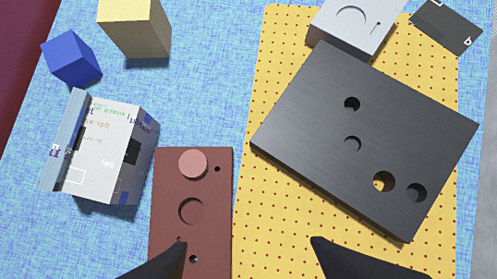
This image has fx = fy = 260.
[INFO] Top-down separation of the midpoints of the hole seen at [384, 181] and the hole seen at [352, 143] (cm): 5.7
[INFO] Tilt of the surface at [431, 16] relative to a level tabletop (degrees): 0
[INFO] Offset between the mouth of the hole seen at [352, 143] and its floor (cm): 0.8
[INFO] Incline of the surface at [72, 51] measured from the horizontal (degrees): 0
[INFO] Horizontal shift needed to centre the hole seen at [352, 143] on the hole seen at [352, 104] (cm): 5.2
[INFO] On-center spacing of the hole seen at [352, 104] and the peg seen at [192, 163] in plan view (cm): 21.5
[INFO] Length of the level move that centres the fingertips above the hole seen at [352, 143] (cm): 15.7
